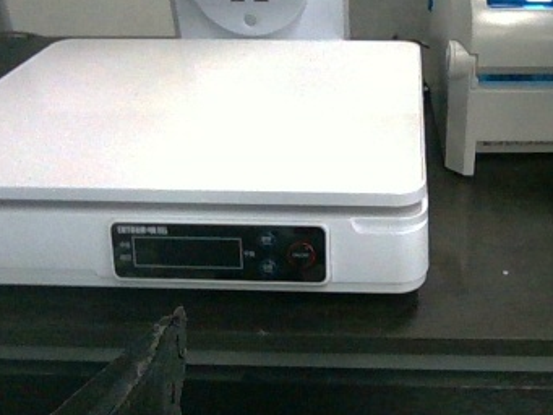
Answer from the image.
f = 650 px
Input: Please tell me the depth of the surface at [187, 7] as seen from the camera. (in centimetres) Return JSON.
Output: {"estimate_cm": 70.1}
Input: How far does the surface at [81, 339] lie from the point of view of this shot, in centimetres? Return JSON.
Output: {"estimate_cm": 43.2}
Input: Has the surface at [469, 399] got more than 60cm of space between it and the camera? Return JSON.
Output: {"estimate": false}
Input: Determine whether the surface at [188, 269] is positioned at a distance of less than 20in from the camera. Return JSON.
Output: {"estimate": true}
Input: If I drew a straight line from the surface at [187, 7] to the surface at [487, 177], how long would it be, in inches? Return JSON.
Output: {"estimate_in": 14.2}
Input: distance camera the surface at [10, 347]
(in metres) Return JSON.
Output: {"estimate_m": 0.447}
